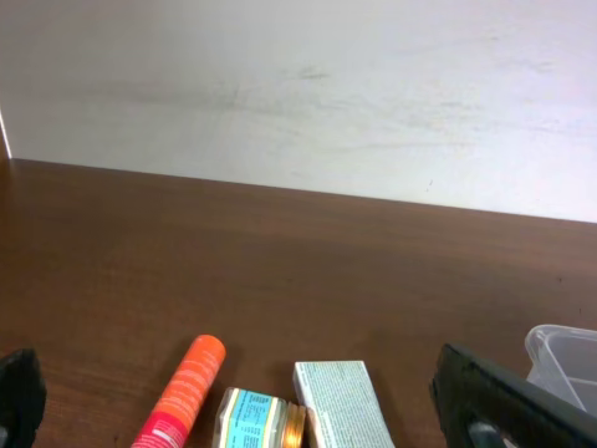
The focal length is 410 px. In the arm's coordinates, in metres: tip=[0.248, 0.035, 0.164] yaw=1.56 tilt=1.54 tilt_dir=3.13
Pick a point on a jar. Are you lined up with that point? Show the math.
Jar: pixel (259, 421)
Where the gripper would land, going straight down: below the image
Gap right in the image ≈ 0.016 m
Gap up in the image ≈ 0.087 m
Image right, in the arm's axes = (cos(yaw), sin(yaw)) = (cos(1.56), sin(1.56)) = (0.011, 1.000)
Image up, in the arm's axes = (-sin(yaw), cos(yaw)) = (-1.000, 0.011)
Move = gap right × image right + gap up × image up = 0.016 × (0.011, 1.000) + 0.087 × (-1.000, 0.011) = (-0.087, 0.017) m
Target = tip + move = (0.248, 0.035) + (-0.087, 0.017) = (0.161, 0.052) m
Length of the move = √((-0.087)² + 0.017²) = 0.089 m
Lined up (within 0.02 m)? 0.089 ≥ 0.02, so no
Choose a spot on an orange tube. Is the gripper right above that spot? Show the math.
Orange tube: pixel (171, 422)
Where the gripper would land, going straight down: below the image
Gap right in the image ≈ -0.037 m
Gap up in the image ≈ 0.091 m
Image right, in the arm's axes = (cos(yaw), sin(yaw)) = (cos(1.56), sin(1.56)) = (0.011, 1.000)
Image up, in the arm's axes = (-sin(yaw), cos(yaw)) = (-1.000, 0.011)
Move = gap right × image right + gap up × image up = -0.037 × (0.011, 1.000) + 0.091 × (-1.000, 0.011) = (-0.091, -0.036) m
Target = tip + move = (0.248, 0.035) + (-0.091, -0.036) = (0.157, -0.001) m
Length of the move = √((-0.091)² + (-0.036)²) = 0.098 m
Lined up (within 0.02 m)? 0.098 ≥ 0.02, so no
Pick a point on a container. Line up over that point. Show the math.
Container: pixel (585, 360)
Where the gripper would land, going straight down: below the image
Gap right in the image ≈ 0.244 m
Gap up in the image ≈ 0.133 m
Image right, in the arm's axes = (cos(yaw), sin(yaw)) = (cos(1.56), sin(1.56)) = (0.011, 1.000)
Image up, in the arm's axes = (-sin(yaw), cos(yaw)) = (-1.000, 0.011)
Move = gap right × image right + gap up × image up = 0.244 × (0.011, 1.000) + 0.133 × (-1.000, 0.011) = (-0.130, 0.245) m
Target = tip + move = (0.248, 0.035) + (-0.130, 0.245) = (0.118, 0.280) m
Length of the move = √((-0.130)² + 0.245²) = 0.277 m
Lined up before moving (within 0.02 m)? 0.277 ≥ 0.02, so no
